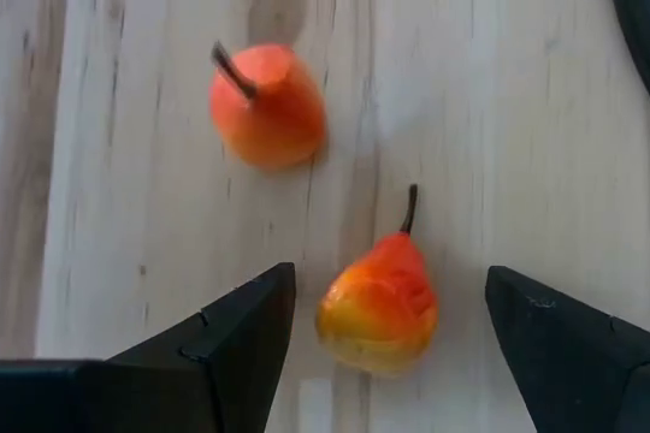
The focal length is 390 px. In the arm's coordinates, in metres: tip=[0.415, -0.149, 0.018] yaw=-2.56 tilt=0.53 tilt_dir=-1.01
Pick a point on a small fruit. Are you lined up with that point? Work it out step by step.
Small fruit: at (269, 114)
Where the gripper would land: (391, 287)
Offset right in the picture ≈ -0.030 m
Offset up in the picture ≈ 0.038 m
Picture right, in the arm's axes = (cos(yaw), sin(yaw)) = (cos(-2.56), sin(-2.56)) = (-0.836, -0.549)
Picture up, in the arm's axes = (-sin(yaw), cos(yaw)) = (0.549, -0.836)
Move = offset right × picture right + offset up × picture up = -0.030 × (-0.836, -0.549) + 0.038 × (0.549, -0.836) = (0.046, -0.015) m
New position = tip + move = (0.415, -0.149) + (0.046, -0.015) = (0.461, -0.164) m
Length of the move = √(0.046² + (-0.015)²) = 0.048 m
Lined up (within 0.02 m)? 0.048 ≥ 0.02, so no
